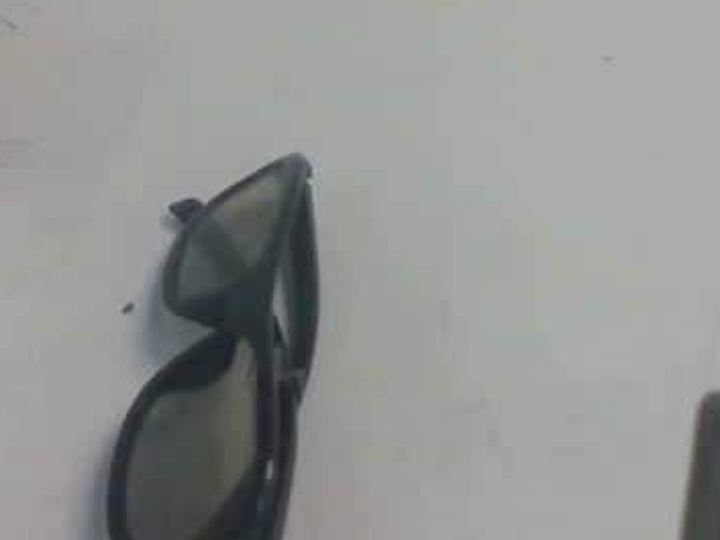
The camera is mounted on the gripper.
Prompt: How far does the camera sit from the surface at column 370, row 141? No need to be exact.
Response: 39 centimetres

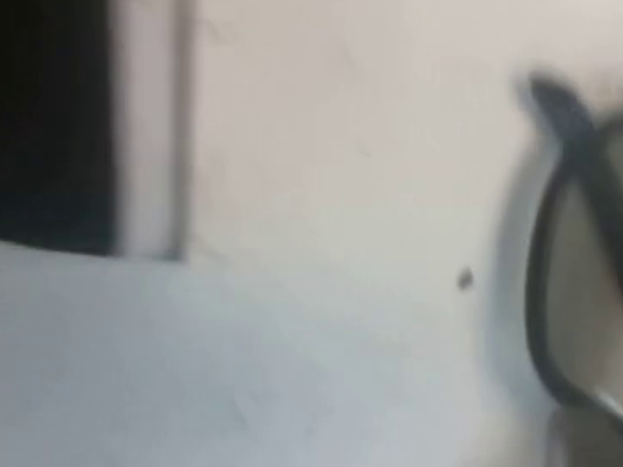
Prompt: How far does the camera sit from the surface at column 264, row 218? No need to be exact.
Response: 22 centimetres

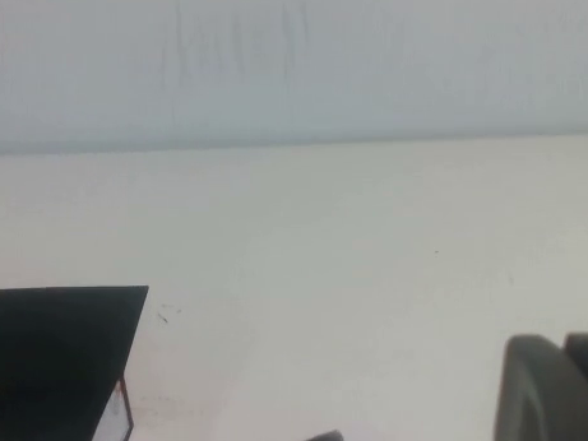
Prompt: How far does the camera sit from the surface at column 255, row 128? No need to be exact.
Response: 73 centimetres

